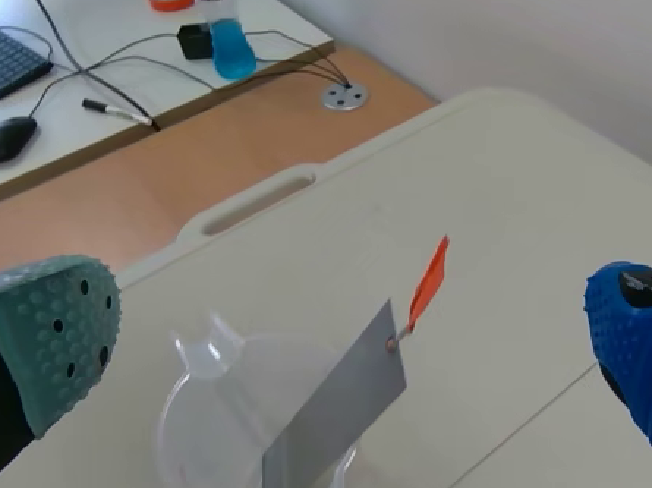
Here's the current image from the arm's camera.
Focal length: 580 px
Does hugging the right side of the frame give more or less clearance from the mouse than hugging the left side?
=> more
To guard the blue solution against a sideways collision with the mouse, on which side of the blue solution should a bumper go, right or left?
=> left
